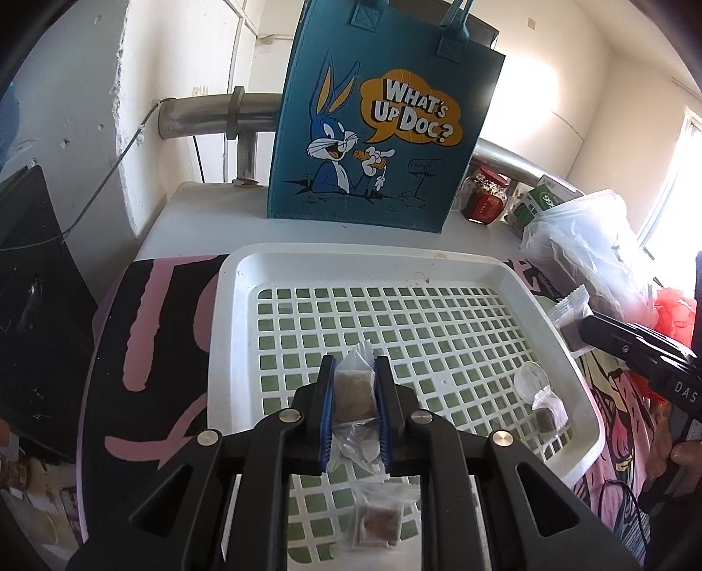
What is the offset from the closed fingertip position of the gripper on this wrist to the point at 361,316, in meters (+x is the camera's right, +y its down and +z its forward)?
(0.007, -0.017, 0.090)

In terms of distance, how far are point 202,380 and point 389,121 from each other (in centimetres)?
32.9

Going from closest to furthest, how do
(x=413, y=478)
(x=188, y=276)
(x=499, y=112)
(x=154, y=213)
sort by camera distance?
(x=413, y=478)
(x=188, y=276)
(x=154, y=213)
(x=499, y=112)

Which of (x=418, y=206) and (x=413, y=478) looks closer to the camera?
(x=413, y=478)

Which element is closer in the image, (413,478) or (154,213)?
(413,478)

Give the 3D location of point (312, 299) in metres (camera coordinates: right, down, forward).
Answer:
(-0.034, 0.004, 0.220)

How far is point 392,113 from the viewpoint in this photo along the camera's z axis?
0.270m

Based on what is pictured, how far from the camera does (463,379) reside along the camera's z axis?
19.8cm

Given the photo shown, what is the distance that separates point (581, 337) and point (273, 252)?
240mm

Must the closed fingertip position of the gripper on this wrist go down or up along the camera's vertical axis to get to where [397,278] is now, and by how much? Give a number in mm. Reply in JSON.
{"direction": "up", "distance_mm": 51}

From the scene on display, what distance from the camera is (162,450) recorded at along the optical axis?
0.116m

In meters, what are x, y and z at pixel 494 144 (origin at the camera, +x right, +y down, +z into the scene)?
(0.287, -0.306, 0.431)

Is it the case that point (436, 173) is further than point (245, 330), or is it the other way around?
point (436, 173)

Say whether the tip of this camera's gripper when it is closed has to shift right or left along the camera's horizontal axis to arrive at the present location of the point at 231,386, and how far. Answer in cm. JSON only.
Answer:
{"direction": "left", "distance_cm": 6.6}

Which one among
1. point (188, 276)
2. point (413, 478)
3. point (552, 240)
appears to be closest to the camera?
point (413, 478)

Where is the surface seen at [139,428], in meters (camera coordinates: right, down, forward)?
(-0.140, 0.088, 0.118)

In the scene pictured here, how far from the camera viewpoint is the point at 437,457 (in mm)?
61

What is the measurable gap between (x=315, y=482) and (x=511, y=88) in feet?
6.708

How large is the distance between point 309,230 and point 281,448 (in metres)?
0.279

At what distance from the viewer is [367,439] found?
3.80 inches

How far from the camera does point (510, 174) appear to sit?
0.458 m

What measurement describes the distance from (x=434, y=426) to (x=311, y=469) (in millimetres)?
39

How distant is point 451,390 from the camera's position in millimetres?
189

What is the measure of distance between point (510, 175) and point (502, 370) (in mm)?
454

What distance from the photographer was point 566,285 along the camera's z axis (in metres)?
0.349

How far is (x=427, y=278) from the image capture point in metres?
0.271

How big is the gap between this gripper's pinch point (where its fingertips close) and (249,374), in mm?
76
